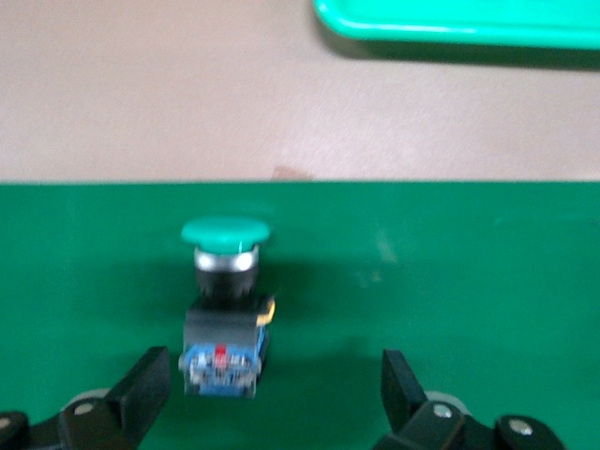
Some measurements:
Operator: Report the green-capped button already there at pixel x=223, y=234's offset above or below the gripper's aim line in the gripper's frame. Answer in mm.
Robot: Up by 56mm.
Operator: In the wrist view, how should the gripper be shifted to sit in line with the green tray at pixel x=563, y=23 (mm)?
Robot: Right by 182mm, then up by 182mm.
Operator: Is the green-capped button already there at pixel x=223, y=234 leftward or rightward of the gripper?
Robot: Left.
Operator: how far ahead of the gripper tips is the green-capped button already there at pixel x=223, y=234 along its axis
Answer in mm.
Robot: 6mm.
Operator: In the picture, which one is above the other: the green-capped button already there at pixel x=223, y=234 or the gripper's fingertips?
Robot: The green-capped button already there at pixel x=223, y=234.
